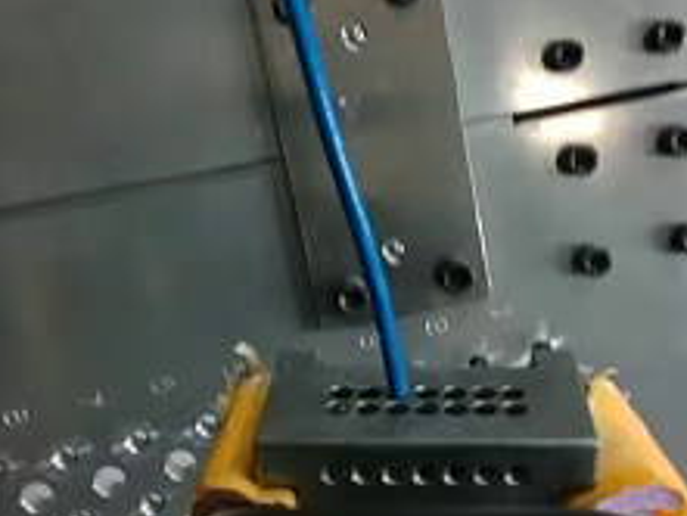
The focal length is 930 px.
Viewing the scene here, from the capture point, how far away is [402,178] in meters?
0.259

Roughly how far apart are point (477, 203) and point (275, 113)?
0.061m

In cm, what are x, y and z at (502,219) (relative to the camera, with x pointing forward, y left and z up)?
(26.7, -4.6, 1.1)

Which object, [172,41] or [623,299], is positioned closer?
[172,41]

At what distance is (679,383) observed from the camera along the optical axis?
0.914ft

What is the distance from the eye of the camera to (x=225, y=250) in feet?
0.861

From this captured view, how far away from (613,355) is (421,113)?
0.093 m

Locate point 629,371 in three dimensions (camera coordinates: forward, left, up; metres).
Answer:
(0.277, -0.086, -0.034)

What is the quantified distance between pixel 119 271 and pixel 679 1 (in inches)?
6.83

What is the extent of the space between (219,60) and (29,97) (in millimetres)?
50

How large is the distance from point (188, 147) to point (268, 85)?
0.027 meters

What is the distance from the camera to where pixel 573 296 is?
0.272 meters

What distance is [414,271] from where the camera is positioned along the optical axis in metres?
0.263

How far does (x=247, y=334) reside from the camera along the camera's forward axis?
10.48 inches

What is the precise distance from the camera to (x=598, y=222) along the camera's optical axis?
0.883 feet

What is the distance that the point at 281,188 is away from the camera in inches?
10.27

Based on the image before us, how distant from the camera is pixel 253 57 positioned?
25.5 cm

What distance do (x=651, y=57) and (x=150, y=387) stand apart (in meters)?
0.170

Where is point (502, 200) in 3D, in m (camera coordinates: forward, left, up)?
(0.266, -0.045, 0.017)
